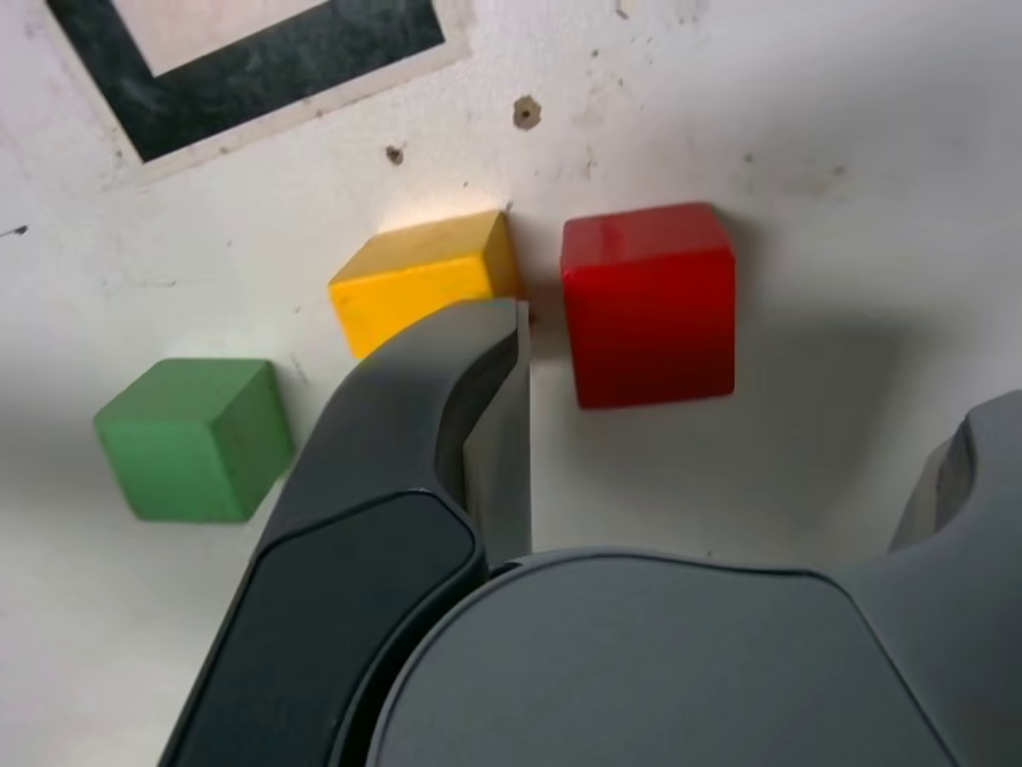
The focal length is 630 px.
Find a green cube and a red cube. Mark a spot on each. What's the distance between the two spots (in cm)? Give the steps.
Green cube: at (197, 443), depth ≈ 18.7 cm
Red cube: at (647, 275), depth ≈ 14.7 cm
Offset across the image ≈ 13.4 cm
Depth offset = 18.7 − 14.7 = 4.0 cm
Straight-line distance = √(offset across the image² + depth offset²) = √(13.4² + 4.0²) = 14.0 cm
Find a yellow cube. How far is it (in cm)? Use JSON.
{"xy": [409, 272], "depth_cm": 15.4}
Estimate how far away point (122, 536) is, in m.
0.275
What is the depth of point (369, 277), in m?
0.156
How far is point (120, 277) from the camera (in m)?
0.206
